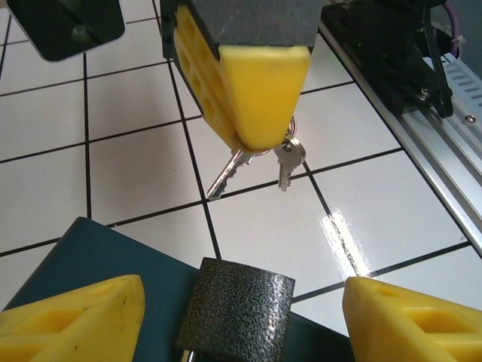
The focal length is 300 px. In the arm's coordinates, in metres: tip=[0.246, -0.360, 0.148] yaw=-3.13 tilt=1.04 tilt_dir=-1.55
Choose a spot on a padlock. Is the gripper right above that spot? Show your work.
Padlock: at (235, 309)
Where the gripper would land: (244, 291)
Offset right in the image ≈ -0.002 m
Offset up in the image ≈ -0.006 m
Image right, in the arm's axes = (cos(yaw), sin(yaw)) = (cos(-3.13), sin(-3.13)) = (-1.000, -0.012)
Image up, in the arm's axes = (-sin(yaw), cos(yaw)) = (0.012, -1.000)
Move = offset right × image right + offset up × image up = -0.002 × (-1.000, -0.012) + (-0.006) × (0.012, -1.000) = (0.002, 0.006) m
Goal = tip + move = (0.246, -0.360) + (0.002, 0.006) = (0.248, -0.354) m
Length of the move = √(0.002² + 0.006²) = 0.006 m
Lined up (within 0.02 m)? 0.006 < 0.02, so yes
